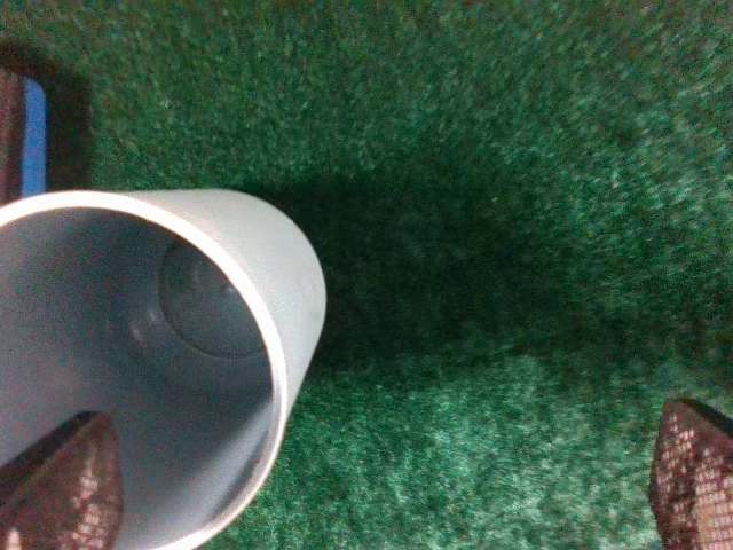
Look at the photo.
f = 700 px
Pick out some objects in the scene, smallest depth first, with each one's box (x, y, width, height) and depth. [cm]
- blue and black object: [0, 69, 47, 134], 21.2 cm
- white plastic cup: [0, 190, 325, 360], 23.5 cm

